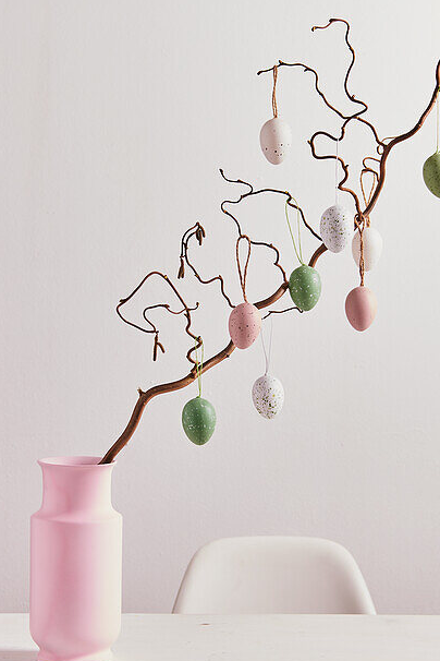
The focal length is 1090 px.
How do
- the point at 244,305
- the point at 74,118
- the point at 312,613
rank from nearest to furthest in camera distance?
the point at 244,305 → the point at 312,613 → the point at 74,118

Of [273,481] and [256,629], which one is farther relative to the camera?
[273,481]

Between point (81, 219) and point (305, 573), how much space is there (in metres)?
0.77

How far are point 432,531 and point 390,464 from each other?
15 cm

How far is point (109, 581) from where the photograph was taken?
1.29 metres

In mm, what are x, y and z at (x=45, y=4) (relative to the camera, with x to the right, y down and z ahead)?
(-328, -610, 2056)

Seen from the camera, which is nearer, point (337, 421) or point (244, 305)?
point (244, 305)

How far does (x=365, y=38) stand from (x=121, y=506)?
998mm

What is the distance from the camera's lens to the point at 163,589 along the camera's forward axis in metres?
2.01

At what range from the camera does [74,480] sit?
130 centimetres

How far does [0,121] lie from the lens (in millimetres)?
2043

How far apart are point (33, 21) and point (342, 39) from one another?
0.58 m

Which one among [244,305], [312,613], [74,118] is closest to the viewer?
[244,305]

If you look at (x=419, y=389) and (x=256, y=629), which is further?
(x=419, y=389)

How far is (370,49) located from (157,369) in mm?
730

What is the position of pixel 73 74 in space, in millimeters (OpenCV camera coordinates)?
(-275, -480, 2055)

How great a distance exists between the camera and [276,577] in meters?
1.77

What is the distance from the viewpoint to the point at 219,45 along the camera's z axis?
6.80 feet

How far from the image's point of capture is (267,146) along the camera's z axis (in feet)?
5.17

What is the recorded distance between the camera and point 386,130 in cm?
209

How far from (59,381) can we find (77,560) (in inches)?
30.8

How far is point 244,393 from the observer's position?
2039 millimetres

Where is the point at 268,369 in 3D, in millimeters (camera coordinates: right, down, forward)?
(91, 73, 2044)
